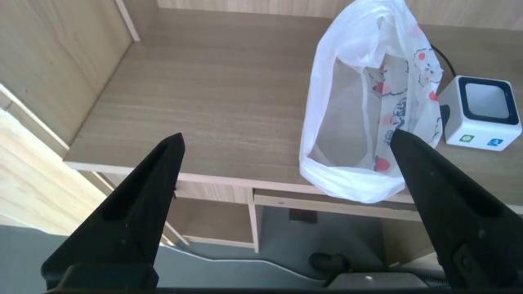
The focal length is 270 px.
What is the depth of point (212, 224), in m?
0.963
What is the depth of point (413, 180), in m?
0.107
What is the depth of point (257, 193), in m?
0.514
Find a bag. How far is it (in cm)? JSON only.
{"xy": [377, 73], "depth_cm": 54.2}
